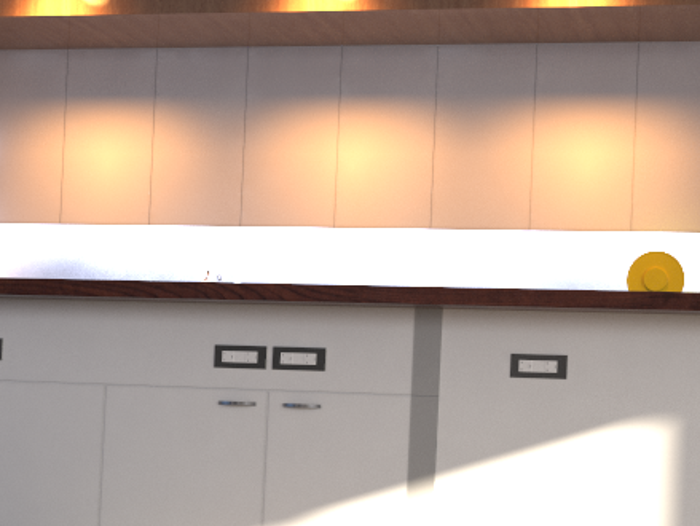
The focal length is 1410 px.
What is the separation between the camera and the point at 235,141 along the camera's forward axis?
23.7 feet

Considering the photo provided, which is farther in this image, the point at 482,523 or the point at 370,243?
the point at 370,243

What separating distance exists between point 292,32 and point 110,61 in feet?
3.51

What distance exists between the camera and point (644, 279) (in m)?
6.30

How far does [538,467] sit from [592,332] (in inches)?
16.2

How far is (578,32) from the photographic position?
6617mm

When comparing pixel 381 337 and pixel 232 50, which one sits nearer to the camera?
pixel 381 337

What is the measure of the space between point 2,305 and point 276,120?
9.56 feet

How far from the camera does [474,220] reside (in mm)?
6815

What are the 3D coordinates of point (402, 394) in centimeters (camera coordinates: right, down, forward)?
(15, 38, 407)

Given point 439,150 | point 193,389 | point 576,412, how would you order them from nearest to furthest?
point 576,412
point 193,389
point 439,150

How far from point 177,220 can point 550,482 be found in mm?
3742

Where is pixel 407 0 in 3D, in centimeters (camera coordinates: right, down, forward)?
(26, -116, 648)

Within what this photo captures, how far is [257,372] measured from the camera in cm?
421

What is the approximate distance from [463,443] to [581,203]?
9.50ft

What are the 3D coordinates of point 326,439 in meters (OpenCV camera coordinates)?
(-0.07, 0.51, 4.12)

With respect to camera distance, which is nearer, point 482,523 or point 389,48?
point 482,523

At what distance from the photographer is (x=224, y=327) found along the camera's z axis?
426 centimetres

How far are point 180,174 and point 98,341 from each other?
9.85 ft

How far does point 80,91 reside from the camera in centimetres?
752

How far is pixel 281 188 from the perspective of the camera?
23.4ft

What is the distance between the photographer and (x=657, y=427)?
12.6 ft

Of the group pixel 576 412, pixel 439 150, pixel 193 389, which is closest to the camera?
pixel 576 412
